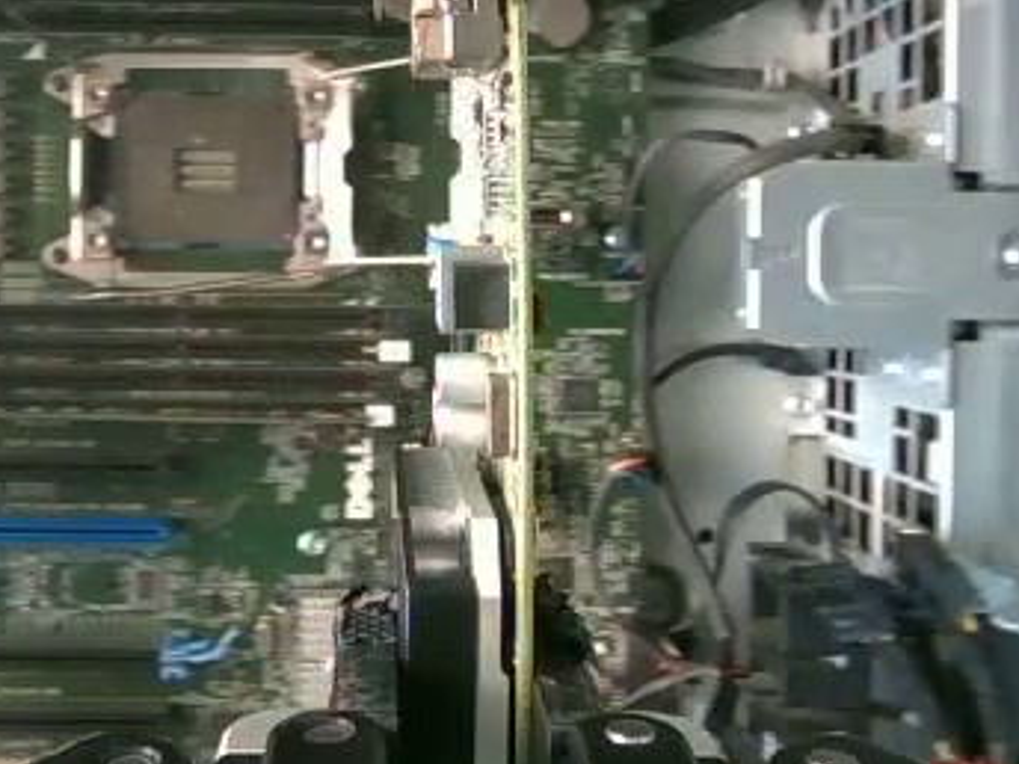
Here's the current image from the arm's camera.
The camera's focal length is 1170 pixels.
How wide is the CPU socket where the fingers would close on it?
87 millimeters
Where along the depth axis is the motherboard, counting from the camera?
375 millimeters
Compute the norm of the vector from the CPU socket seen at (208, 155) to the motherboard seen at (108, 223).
39 millimeters
